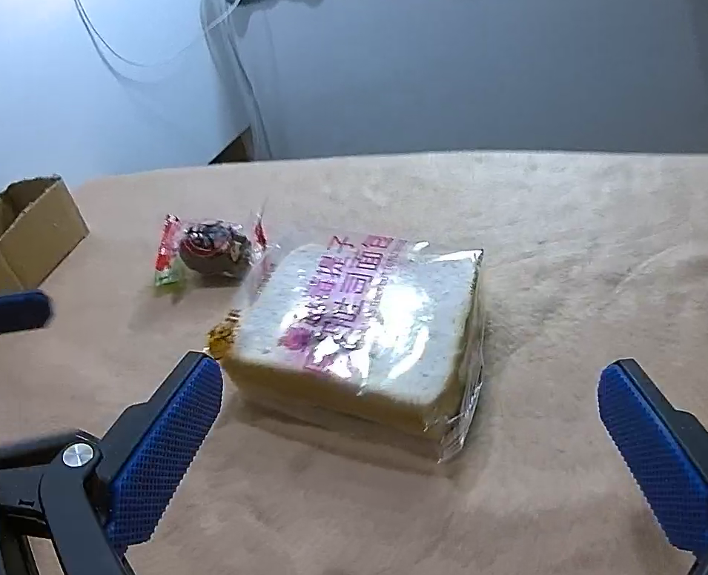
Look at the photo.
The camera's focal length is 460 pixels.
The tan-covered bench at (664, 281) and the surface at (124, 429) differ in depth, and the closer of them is the surface at (124, 429).
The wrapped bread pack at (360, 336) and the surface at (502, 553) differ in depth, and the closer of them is the surface at (502, 553).
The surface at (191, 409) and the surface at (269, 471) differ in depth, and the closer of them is the surface at (191, 409).
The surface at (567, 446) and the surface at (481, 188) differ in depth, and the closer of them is the surface at (567, 446).
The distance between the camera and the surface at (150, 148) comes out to 66.8cm.
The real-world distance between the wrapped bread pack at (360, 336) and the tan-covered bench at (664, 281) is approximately 15.4cm.
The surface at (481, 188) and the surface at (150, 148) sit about 58.4cm from each other.
